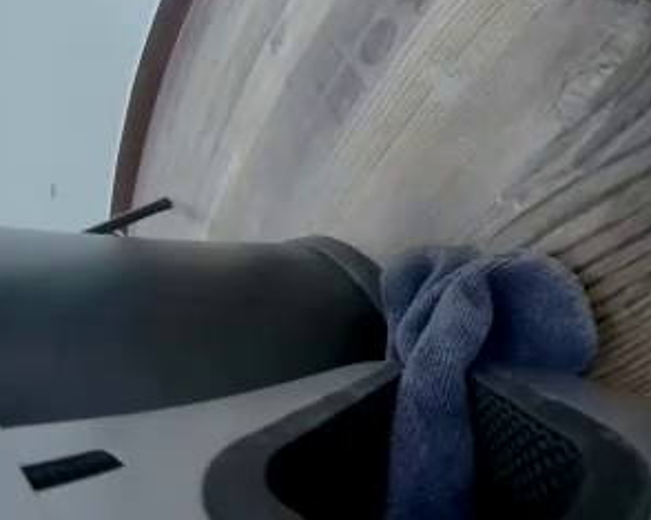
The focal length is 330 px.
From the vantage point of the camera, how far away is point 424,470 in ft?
0.332

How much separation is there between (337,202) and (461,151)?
0.284ft

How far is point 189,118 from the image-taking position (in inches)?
22.15

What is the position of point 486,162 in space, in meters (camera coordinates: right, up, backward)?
(0.060, 0.036, -0.113)

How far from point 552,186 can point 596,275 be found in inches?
1.31

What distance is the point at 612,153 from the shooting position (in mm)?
73

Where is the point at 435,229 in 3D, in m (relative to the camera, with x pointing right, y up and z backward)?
(0.045, 0.012, -0.135)

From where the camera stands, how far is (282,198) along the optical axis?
252 millimetres

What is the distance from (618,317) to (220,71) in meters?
0.508

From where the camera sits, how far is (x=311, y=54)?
22.8 centimetres

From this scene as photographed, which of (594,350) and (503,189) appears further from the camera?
(503,189)

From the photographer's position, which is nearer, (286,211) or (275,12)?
(286,211)

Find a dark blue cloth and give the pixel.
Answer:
(486, 310)

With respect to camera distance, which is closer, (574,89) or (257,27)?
(574,89)

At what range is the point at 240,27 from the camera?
1.265 ft

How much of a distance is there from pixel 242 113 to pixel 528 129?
0.309 m

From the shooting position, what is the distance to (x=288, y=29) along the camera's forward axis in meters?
0.264

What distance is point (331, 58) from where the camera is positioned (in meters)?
0.205
